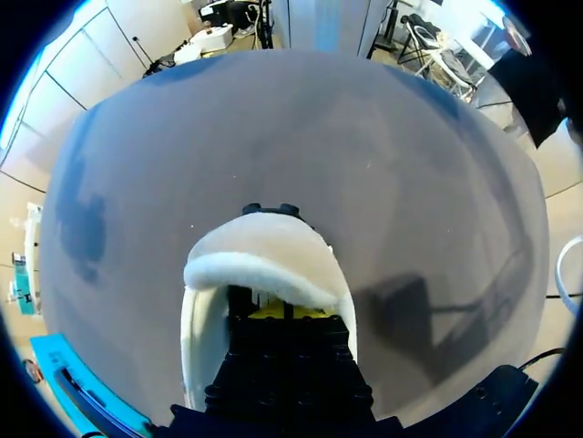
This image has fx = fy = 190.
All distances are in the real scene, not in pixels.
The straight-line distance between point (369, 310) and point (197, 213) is 7.4 in.
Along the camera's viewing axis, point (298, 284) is 2.4 in out.
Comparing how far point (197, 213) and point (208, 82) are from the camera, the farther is point (208, 82).
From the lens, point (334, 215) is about 6.6 in away.
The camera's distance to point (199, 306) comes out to 3.1 in.
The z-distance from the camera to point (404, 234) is 6.4 in.
